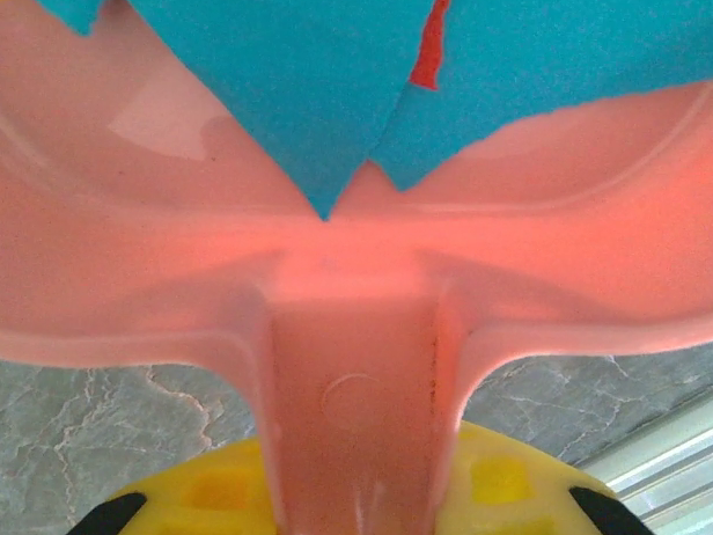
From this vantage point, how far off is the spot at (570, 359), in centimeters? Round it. 14 cm.
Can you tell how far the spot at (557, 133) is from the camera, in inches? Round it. 3 in.
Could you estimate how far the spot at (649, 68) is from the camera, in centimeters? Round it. 7 cm.
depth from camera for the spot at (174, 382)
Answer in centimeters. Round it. 12 cm.
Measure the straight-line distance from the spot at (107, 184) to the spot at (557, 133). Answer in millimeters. 76 mm.
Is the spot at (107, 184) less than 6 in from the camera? Yes.
